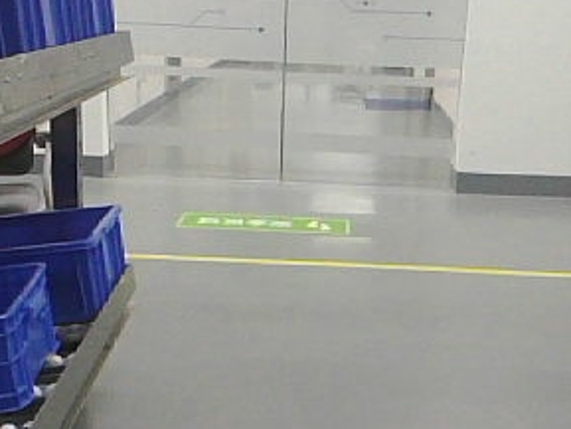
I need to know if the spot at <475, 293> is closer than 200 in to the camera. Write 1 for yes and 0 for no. 1
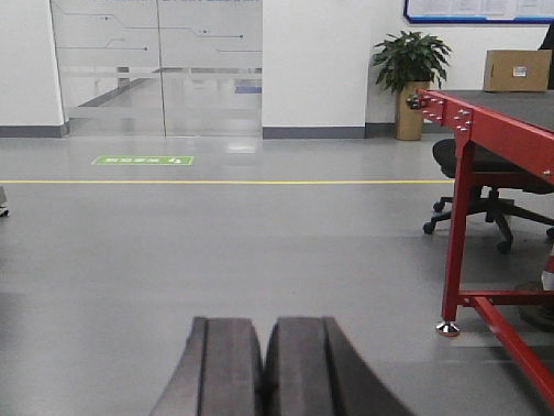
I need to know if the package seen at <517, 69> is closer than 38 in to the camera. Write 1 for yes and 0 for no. 0
